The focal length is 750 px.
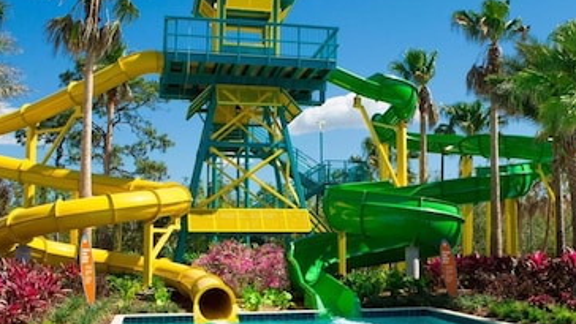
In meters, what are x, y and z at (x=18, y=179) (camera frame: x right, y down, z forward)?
(-7.89, 0.53, 23.20)

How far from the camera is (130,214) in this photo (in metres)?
18.0

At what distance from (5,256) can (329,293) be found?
8.20m

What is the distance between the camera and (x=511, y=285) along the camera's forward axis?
57.8ft

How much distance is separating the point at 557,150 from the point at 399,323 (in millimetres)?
8394

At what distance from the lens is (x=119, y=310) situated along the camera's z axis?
17810mm

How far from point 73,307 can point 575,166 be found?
467 inches

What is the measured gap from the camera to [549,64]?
16.6m

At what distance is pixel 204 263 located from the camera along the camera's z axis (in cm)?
2096

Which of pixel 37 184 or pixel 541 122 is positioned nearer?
pixel 541 122

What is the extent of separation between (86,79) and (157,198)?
4060 mm

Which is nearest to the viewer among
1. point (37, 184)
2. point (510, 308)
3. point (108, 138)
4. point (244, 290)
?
point (510, 308)

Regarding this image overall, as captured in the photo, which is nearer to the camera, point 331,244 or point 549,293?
point 549,293

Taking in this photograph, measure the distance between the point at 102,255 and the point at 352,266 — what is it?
7090 mm

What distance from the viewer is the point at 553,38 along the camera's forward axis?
16828 mm

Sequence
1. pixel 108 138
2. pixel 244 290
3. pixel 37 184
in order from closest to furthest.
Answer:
pixel 244 290 → pixel 37 184 → pixel 108 138

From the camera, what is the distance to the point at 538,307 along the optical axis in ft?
50.5

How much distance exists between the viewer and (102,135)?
33629 millimetres

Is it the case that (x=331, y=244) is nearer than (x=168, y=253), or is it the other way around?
(x=331, y=244)

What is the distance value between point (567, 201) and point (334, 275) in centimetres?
2002

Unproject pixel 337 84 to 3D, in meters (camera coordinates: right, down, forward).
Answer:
(1.72, -2.66, 25.93)

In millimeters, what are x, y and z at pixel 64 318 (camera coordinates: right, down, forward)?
(-4119, 2911, 14405)

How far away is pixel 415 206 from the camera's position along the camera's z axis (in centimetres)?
1960
